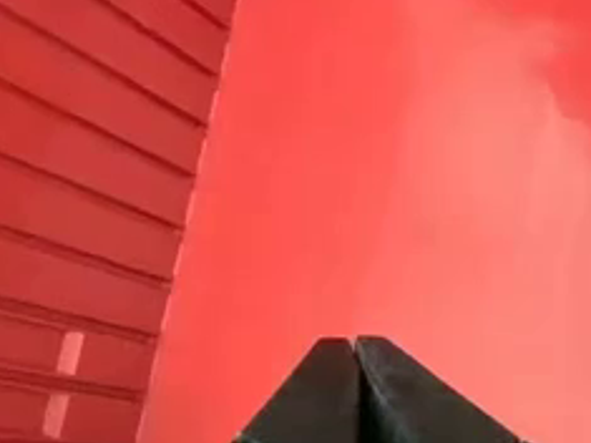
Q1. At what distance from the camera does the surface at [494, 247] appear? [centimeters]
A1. Around 36.6 centimeters

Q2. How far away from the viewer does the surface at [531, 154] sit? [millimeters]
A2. Around 368 millimeters

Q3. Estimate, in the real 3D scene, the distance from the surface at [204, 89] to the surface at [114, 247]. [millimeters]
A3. Around 115 millimeters

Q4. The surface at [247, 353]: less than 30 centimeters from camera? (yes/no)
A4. No

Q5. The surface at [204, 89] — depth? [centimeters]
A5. Around 48.5 centimeters

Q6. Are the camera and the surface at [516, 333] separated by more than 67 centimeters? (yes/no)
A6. No

